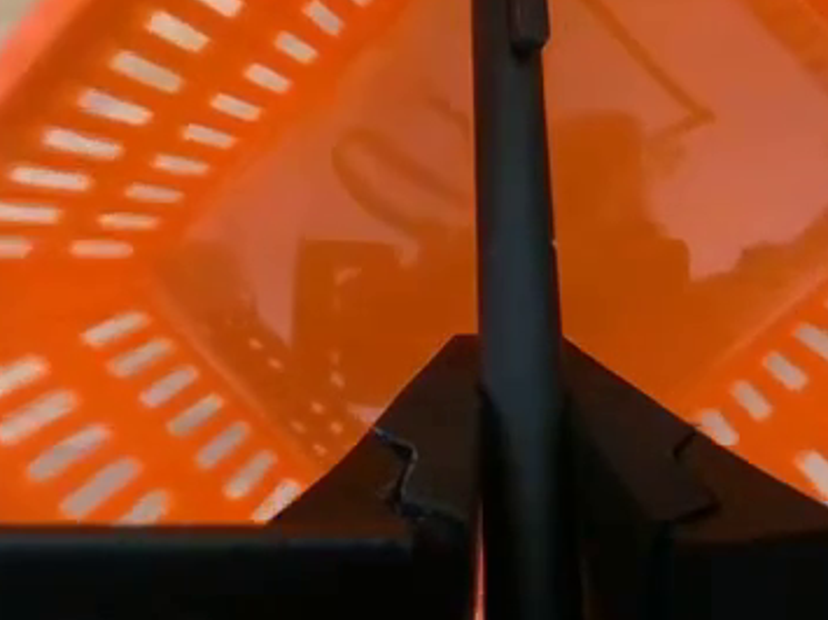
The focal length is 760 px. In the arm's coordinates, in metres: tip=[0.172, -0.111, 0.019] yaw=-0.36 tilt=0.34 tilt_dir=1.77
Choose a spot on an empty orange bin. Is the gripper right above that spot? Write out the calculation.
Empty orange bin: at (57, 255)
Spot straight below the gripper: (517, 364)
Offset right in the image: about -0.074 m
Offset up in the image: about 0.014 m
Image right, in the arm's axes = (cos(yaw), sin(yaw)) = (cos(-0.36), sin(-0.36)) = (0.936, -0.352)
Image up, in the arm's axes = (-sin(yaw), cos(yaw)) = (0.352, 0.936)
Move = offset right * image right + offset up * image up = -0.074 * (0.936, -0.352) + 0.014 * (0.352, 0.936) = (-0.064, 0.039) m
Goal = tip + move = (0.172, -0.111) + (-0.064, 0.039) = (0.108, -0.072) m
Length of the move = sqrt((-0.064)^2 + 0.039^2) = 0.075 m
Lined up (within 0.02 m)? 0.075 >= 0.02, so no
